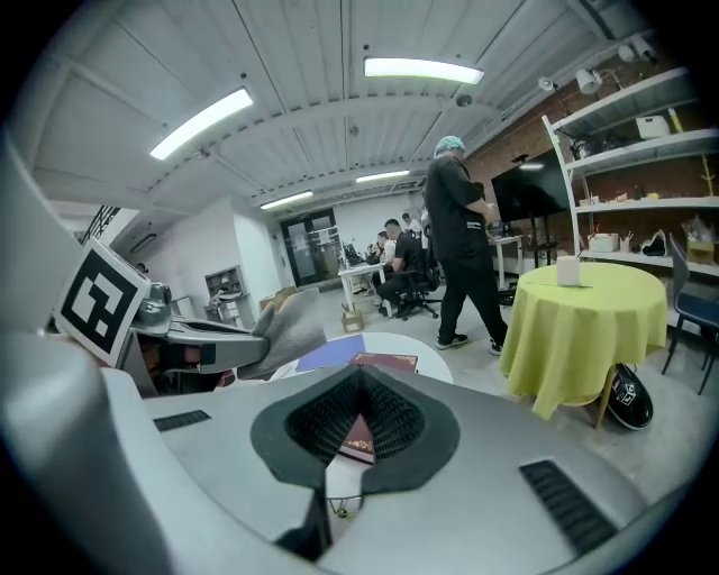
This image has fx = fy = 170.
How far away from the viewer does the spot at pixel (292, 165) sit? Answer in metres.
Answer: Around 2.796 m.
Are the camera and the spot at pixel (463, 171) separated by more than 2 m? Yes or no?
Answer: No.
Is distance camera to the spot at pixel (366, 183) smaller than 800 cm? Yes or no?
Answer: Yes.
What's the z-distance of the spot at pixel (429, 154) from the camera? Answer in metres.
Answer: Around 3.225 m.
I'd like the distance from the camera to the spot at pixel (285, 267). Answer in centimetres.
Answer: Around 509.9 cm.
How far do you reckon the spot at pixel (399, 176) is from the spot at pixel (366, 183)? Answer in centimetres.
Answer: Around 91.7 cm.
